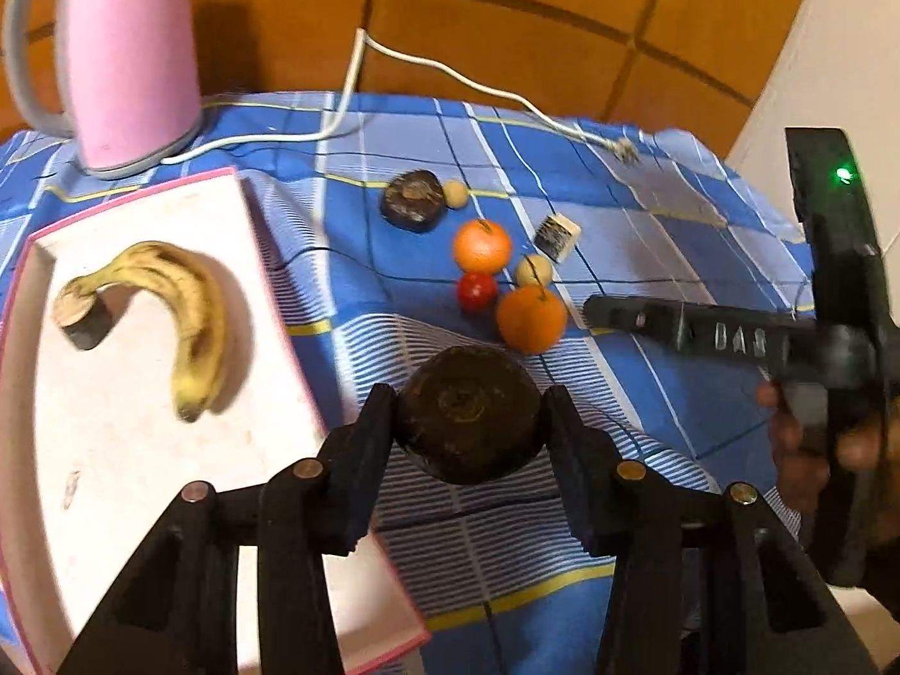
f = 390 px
Relative to the dark brown round fruit at [469, 411], the pink kettle in camera depth is farther.
Relative to the dark brown round fruit at [469, 411], the banana at [168, 270] is, in the camera's directions, 0.16 metres left, 0.04 metres up and 0.06 metres forward.
The horizontal direction the small red fruit at [476, 290] must move in the image to reach the pink kettle is left.
Pushing the small red fruit at [476, 290] to the dark brown round fruit at [469, 411] moves it, in depth from the camera, closer
Toward the small red fruit at [476, 290], the pink kettle must move in the image in this vertical direction: down.
